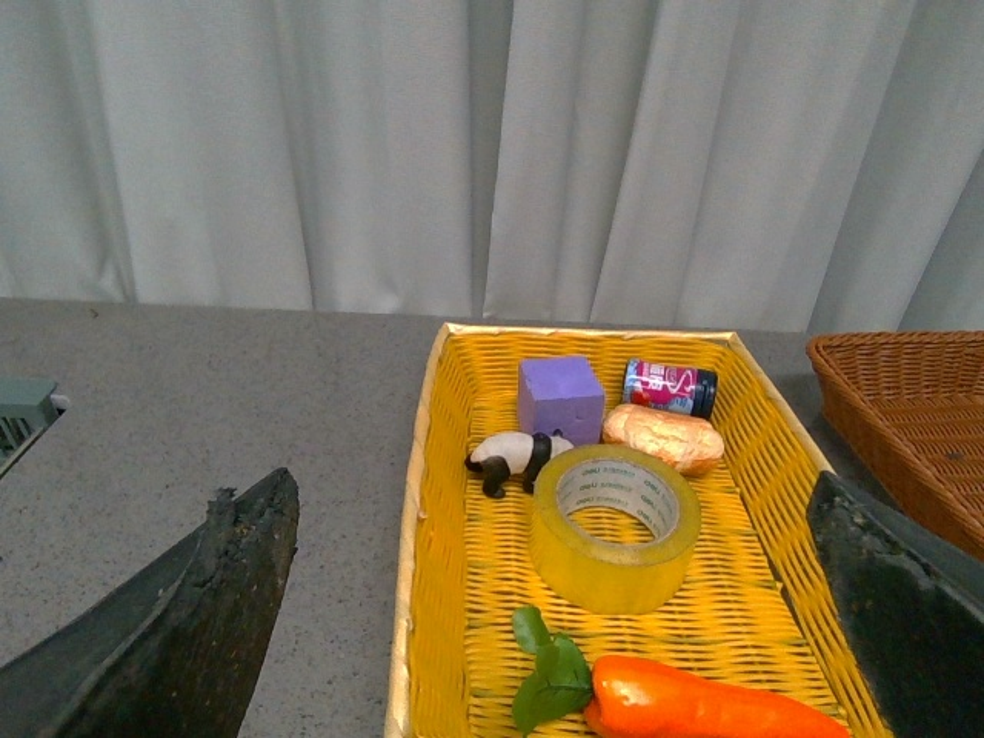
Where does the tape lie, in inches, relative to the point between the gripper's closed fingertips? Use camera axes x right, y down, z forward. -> (2.4, 4.0, 10.6)
